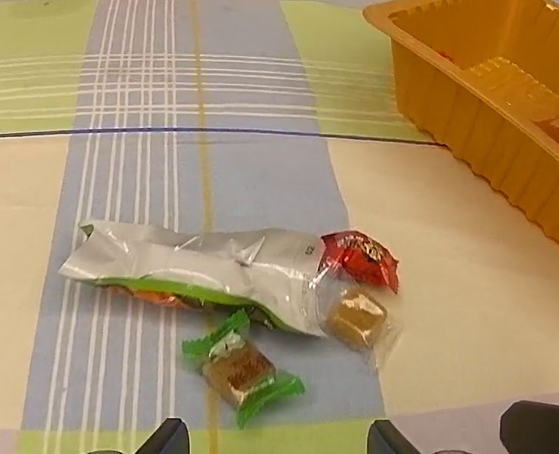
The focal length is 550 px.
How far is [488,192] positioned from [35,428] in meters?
0.277

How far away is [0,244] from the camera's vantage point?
0.800 feet

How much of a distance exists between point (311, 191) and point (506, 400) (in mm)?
146

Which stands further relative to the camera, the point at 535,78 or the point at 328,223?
the point at 535,78

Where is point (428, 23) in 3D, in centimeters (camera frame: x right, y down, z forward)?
(9.8, -13.8, 34.4)

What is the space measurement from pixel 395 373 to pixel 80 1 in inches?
14.50

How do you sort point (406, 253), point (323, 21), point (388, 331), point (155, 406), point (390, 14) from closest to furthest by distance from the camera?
point (155, 406) < point (388, 331) < point (406, 253) < point (390, 14) < point (323, 21)

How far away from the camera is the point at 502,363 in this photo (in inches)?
9.57

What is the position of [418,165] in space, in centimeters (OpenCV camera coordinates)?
(8.4, -3.8, 32.6)

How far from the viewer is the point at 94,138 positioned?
300 millimetres

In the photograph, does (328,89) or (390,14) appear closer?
(390,14)

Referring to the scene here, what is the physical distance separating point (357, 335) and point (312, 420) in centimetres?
4.2

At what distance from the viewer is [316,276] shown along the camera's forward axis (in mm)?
244

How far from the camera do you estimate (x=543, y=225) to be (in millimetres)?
301

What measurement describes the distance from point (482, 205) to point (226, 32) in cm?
22.0

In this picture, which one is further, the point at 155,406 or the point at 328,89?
the point at 328,89

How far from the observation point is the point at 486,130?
11.49 inches

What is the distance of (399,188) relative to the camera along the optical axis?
1.015ft

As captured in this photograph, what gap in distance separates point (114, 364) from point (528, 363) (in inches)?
7.58

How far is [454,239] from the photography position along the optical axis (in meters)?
0.290

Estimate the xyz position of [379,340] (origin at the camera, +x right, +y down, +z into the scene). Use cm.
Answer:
(4.5, 5.0, 24.0)

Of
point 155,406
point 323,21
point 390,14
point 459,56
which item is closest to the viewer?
point 155,406

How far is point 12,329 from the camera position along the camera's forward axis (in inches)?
8.53
